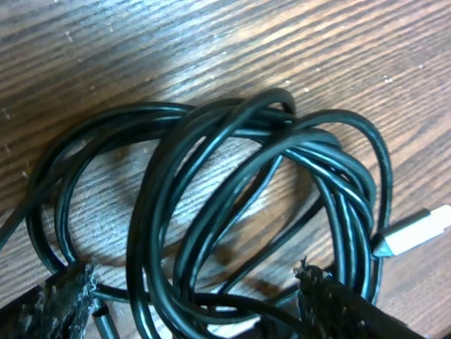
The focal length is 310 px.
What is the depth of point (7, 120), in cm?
9.6
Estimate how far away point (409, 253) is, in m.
0.19
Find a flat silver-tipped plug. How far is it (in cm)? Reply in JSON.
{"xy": [420, 229], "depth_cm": 11.7}
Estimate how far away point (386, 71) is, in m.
0.14
